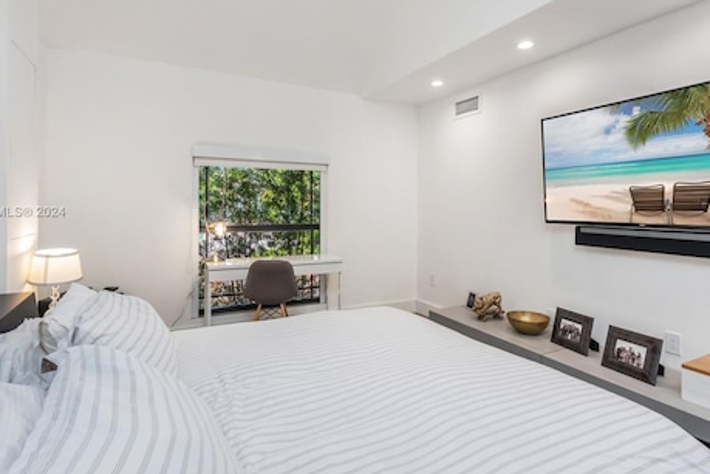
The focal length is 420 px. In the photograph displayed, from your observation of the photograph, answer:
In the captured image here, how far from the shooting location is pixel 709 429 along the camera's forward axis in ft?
6.32

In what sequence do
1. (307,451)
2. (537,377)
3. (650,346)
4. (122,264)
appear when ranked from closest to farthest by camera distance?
(307,451), (537,377), (650,346), (122,264)

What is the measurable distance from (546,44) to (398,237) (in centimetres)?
251

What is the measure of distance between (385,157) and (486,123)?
1.23 meters

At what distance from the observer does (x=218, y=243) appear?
13.4ft

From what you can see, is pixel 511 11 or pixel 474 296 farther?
pixel 474 296

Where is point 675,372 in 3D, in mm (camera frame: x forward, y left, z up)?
(2423, -1850, -774)

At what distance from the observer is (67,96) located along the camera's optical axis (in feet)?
10.8

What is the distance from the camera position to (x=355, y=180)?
14.8 ft

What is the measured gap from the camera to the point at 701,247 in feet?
7.46

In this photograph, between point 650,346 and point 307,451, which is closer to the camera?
point 307,451

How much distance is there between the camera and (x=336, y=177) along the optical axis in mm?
4430

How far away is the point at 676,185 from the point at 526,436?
2000 millimetres

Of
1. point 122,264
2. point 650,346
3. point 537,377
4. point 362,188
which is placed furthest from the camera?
point 362,188

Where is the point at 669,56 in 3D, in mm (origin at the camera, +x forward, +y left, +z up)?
(2431, -1905, 1096)

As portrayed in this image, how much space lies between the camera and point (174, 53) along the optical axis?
11.5 feet

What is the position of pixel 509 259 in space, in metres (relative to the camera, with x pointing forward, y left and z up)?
(3.60, -1.34, -0.18)

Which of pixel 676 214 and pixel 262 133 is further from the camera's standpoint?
pixel 262 133

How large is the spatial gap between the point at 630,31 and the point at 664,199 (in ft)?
3.71

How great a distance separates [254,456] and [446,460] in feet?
1.59

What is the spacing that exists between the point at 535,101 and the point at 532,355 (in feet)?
6.47

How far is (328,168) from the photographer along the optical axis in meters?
4.38

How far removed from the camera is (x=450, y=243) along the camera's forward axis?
14.2 ft
